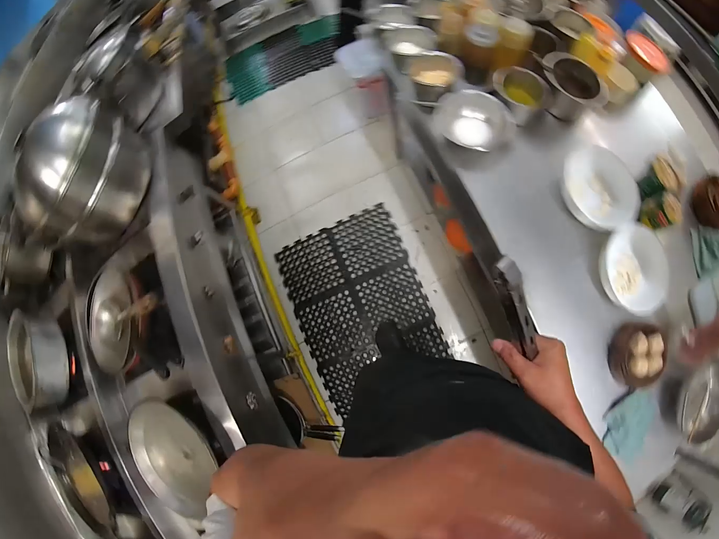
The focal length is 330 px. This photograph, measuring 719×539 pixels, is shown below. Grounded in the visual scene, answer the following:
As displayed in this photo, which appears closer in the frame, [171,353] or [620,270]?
[620,270]

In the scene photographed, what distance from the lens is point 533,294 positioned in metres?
0.629

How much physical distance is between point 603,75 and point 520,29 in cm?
23.8

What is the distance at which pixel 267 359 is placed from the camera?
153.9 cm

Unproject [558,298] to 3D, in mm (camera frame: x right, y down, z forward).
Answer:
(423, 61, 601)

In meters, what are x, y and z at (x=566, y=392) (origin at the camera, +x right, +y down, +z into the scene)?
(0.267, 0.162, 0.340)

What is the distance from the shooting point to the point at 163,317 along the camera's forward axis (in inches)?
28.63

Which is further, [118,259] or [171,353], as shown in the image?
[118,259]

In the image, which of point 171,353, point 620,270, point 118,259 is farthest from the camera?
point 118,259

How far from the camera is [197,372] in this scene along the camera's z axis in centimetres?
70.2

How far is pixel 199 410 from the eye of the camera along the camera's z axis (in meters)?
0.693

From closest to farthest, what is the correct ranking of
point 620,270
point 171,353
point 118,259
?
1. point 620,270
2. point 171,353
3. point 118,259

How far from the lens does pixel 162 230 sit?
78.6 cm

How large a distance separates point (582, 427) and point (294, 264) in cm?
138.0

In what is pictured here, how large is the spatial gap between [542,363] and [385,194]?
49.88 inches

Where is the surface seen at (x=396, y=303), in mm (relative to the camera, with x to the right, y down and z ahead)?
(162, 150, 1431)

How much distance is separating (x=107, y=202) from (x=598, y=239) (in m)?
1.214

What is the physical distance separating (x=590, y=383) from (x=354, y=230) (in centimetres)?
118.6

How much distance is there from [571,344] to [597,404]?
0.155 m

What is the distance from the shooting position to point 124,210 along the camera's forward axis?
0.730 m

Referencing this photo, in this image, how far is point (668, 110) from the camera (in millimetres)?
558

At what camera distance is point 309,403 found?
49.20 inches
